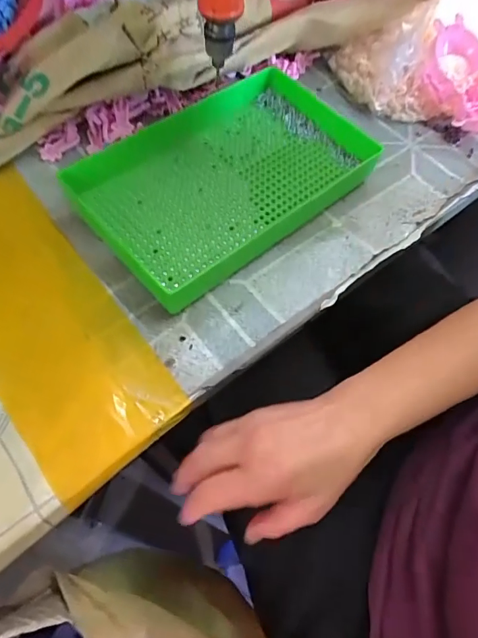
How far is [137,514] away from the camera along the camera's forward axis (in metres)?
0.821

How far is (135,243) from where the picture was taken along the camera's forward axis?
346mm

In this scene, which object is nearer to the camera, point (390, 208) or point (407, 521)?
point (407, 521)

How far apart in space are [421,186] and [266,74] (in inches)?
7.11

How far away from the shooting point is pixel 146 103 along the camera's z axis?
16.33 inches

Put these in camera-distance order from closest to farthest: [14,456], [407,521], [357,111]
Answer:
[14,456]
[407,521]
[357,111]

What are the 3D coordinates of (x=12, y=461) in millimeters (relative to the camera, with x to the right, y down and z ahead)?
(-143, 89, 275)

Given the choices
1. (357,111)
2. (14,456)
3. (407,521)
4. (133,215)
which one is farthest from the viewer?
(357,111)

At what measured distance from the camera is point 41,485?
0.268m

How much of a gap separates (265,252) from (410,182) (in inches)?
6.75

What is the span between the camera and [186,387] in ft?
1.001

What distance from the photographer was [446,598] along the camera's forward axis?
0.258 metres

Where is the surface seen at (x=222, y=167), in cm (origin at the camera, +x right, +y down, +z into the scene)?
(-1.5, -13.6, 39.3)

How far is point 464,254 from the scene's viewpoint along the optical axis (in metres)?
0.714

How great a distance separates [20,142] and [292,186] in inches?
9.57

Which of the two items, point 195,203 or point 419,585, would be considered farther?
point 195,203

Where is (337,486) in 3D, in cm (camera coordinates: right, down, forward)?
(6.8, 11.6, 30.2)

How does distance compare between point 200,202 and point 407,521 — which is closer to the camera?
point 407,521

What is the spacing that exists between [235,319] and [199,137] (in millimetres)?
182

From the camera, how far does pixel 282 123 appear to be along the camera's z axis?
1.399ft

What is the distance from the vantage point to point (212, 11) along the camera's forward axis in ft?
0.978

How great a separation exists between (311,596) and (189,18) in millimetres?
479

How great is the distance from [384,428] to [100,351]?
0.209 meters
